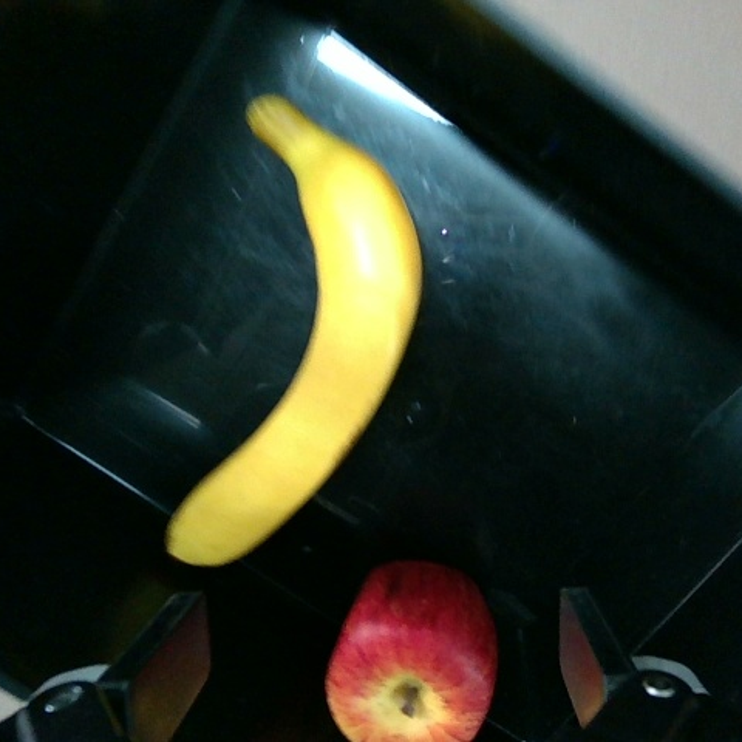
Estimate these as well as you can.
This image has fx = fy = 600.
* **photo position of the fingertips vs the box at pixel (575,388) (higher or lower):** lower
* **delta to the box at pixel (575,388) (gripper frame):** right: 7.2 centimeters, up: 5.0 centimeters and forward: 8.8 centimeters
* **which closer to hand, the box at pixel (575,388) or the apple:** the apple
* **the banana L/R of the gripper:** left
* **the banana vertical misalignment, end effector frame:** up: 6.8 centimeters
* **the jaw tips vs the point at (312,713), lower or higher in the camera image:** higher
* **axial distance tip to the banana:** 5.7 centimeters
